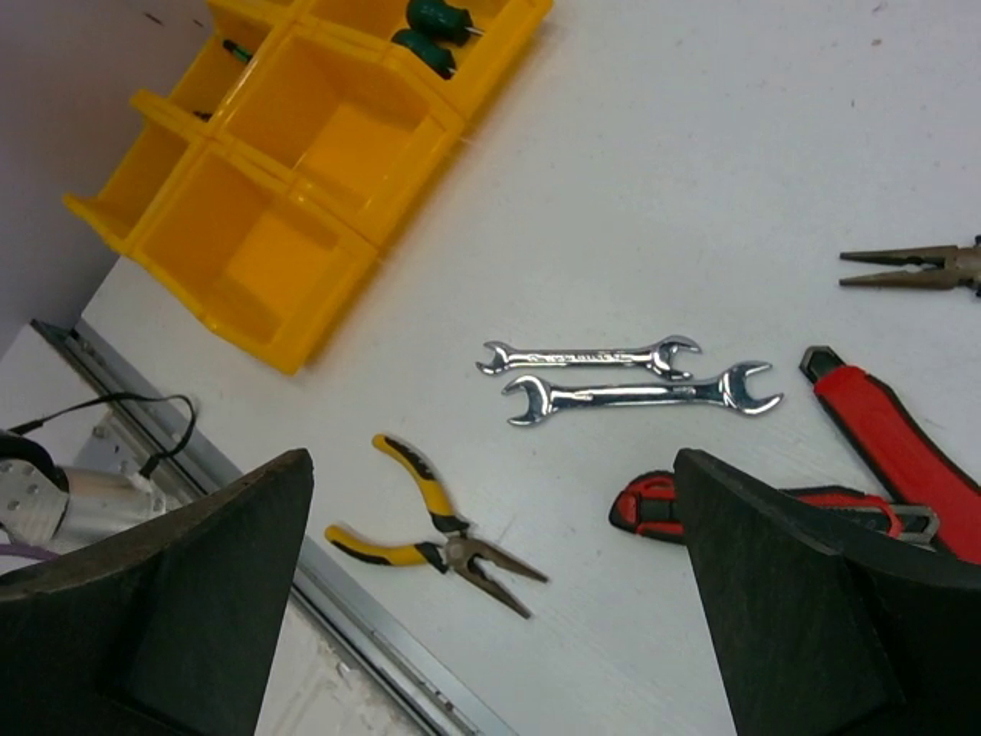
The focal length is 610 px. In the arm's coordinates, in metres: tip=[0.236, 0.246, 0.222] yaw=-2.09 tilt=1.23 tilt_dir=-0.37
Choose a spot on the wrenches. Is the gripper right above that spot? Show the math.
Wrenches: pixel (641, 394)
Where the gripper would land: (642, 538)
Offset right in the image ≈ 0.004 m
Offset up in the image ≈ 0.088 m
Image right, in the arm's axes = (cos(yaw), sin(yaw)) = (cos(-2.09), sin(-2.09)) = (-0.496, -0.868)
Image up, in the arm's axes = (-sin(yaw), cos(yaw)) = (0.868, -0.496)
Move = offset right × image right + offset up × image up = 0.004 × (-0.496, -0.868) + 0.088 × (0.868, -0.496) = (0.074, -0.047) m
New position = tip + move = (0.236, 0.246) + (0.074, -0.047) = (0.310, 0.199) m
Length of the move = √(0.074² + (-0.047)²) = 0.088 m
Lined up (within 0.02 m)? 0.088 ≥ 0.02, so no
